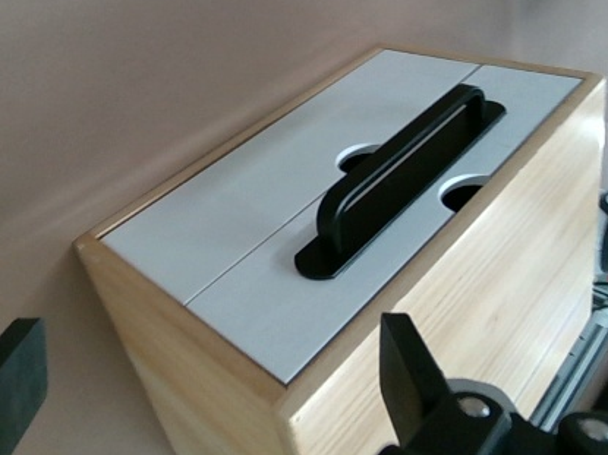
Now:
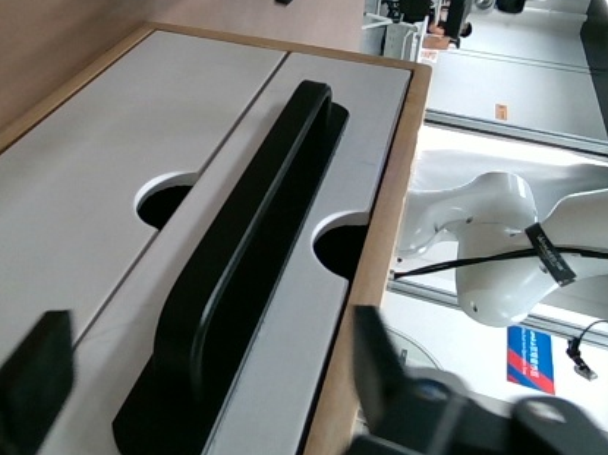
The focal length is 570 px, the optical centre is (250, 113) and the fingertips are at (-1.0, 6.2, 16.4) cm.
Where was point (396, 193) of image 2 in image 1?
[515, 166]
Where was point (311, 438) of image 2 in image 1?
[395, 279]
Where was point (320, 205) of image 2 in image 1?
[456, 169]
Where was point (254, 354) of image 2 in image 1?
[378, 239]
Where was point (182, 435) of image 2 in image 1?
[327, 264]
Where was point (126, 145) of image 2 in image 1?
[341, 126]
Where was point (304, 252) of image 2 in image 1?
[431, 194]
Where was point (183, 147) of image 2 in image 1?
[376, 128]
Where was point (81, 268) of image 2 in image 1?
[297, 189]
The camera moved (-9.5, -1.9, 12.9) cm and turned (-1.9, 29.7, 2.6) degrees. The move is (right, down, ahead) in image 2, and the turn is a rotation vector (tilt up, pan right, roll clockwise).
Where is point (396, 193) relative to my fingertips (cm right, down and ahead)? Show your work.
Same point in image 1: (515, 166)
Lens distortion: small
Without the rotation = (515, 166) rotated by (1.9, -29.7, -2.6) degrees = (204, 138)
Shift in x = 204 - 396 = -192 px
Pixels from centre = 204 - 250 = -46 px
Depth = (focal length · move right - pixels from centre · move ahead) / shift = (570 · (-9.5) - (-46) · 12.9) / (-192) = (-5415 - (-593.4)) / (-192) = -4821.6 / (-192) = 25.1 cm
Right of the camera = (x - centre x) · depth / focal length = (396 - 250) · 25.1 / 570 = 6.4 cm
Down from the camera = (y - centre y) · depth / focal length = (193 - 113) · 25.1 / 570 = 3.5 cm
From the fingertips = (right, down, depth) - fingertips = (6.4, 3.5, 25.1) - (-1.0, 6.2, 16.4) = (7.4, -2.7, 8.7) cm
Between the fingers? no
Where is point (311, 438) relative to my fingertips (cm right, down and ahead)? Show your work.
Same point in image 1: (395, 279)
Lens distortion: small
Without the rotation = (395, 279) rotated by (1.9, -29.7, -2.6) degrees = (100, 259)
Shift in x = 100 - 311 = -211 px
Pixels from centre = 100 - 250 = -150 px
Depth = (focal length · move right - pixels from centre · move ahead) / shift = (570 · (-9.5) - (-150) · 12.9) / (-211) = (-5415 - (-1935)) / (-211) = -3480 / (-211) = 16.5 cm
Right of the camera = (x - centre x) · depth / focal length = (311 - 250) · 16.5 / 570 = 1.8 cm
Down from the camera = (y - centre y) · depth / focal length = (438 - 113) · 16.5 / 570 = 9.4 cm
From the fingertips = (right, down, depth) - fingertips = (1.8, 9.4, 16.5) - (-1.0, 6.2, 16.4) = (2.8, 3.2, 0.1) cm
Between the fingers? no
